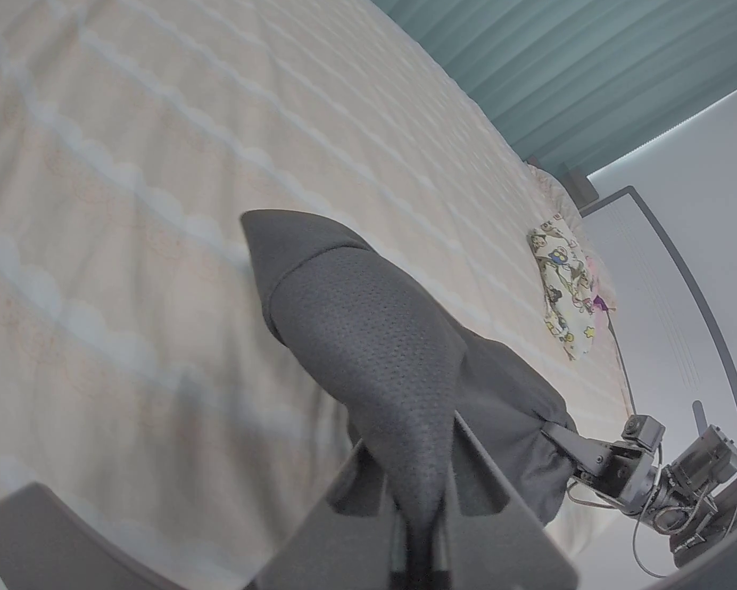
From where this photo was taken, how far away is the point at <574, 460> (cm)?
19
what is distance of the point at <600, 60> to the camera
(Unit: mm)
786
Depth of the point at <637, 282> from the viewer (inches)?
35
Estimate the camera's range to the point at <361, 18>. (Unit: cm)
50
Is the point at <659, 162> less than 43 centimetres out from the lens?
No
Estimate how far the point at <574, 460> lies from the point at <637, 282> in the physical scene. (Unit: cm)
125
